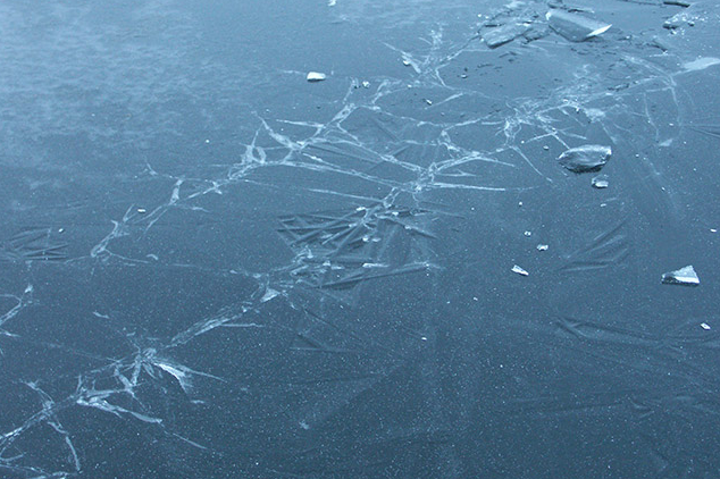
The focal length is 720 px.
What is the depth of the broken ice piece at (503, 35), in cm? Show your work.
Endpoints: (481, 37), (531, 26)
Physical size ≈ 38.3 cm
Size in the image = √((531 - 481)² + (37 - 26)²) = 51 px
Depth = focal length · physical size / size in the image = 720 · 38.3 / 51 = 540.7 cm
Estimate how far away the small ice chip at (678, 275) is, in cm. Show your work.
Endpoints: (662, 276), (699, 278)
Physical size ≈ 18.1 cm
Size in the image = √((699 - 662)² + (278 - 276)²) = 37 px
Depth = focal length · physical size / size in the image = 720 · 18.1 / 37 = 352.2 cm
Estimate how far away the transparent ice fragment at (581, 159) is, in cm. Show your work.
Endpoints: (557, 159), (612, 154)
Physical size ≈ 32.3 cm
Size in the image = √((612 - 557)² + (159 - 154)²) = 55 px
Depth = focal length · physical size / size in the image = 720 · 32.3 / 55 = 422.8 cm
